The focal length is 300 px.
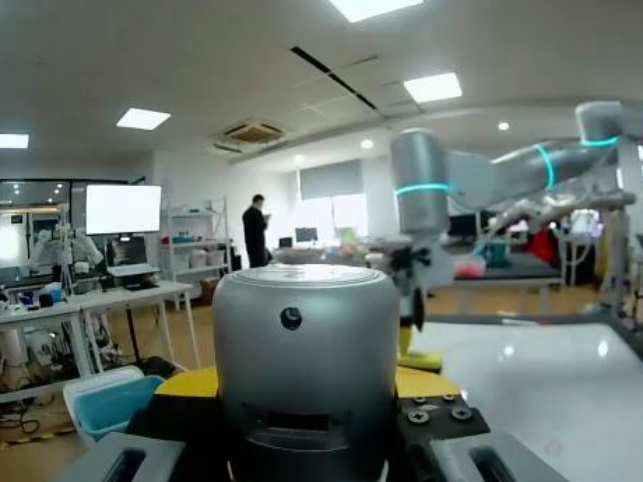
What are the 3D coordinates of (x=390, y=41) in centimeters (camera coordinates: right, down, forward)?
(60.9, -172.6, 208.8)

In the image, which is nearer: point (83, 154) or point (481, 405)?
point (481, 405)

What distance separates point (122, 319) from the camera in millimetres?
3426

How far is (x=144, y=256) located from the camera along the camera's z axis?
1.984 m

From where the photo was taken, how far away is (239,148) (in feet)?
15.890

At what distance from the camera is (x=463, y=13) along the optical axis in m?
1.571

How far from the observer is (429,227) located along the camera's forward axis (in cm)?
48.1

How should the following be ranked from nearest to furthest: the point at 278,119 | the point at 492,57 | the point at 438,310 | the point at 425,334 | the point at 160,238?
the point at 425,334 → the point at 492,57 → the point at 438,310 → the point at 278,119 → the point at 160,238

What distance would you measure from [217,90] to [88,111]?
1614 mm

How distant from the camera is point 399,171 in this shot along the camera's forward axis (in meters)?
0.513

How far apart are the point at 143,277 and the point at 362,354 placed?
7.059 ft

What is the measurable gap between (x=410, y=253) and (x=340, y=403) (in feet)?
1.506

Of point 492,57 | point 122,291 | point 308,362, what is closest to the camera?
point 308,362

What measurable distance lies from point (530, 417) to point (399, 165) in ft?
1.578

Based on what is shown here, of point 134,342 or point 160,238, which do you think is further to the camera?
point 160,238

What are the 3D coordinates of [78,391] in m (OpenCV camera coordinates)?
(-1.217, 0.765, 0.966)

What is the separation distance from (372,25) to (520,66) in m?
1.705

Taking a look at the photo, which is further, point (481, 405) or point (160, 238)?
point (160, 238)

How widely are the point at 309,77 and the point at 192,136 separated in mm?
2210

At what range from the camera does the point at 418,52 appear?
2.238 meters

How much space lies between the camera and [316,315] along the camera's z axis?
0.069 m

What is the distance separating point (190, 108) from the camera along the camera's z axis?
3.048 m

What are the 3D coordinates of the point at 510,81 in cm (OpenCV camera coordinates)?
(219.8, -183.5, 253.5)
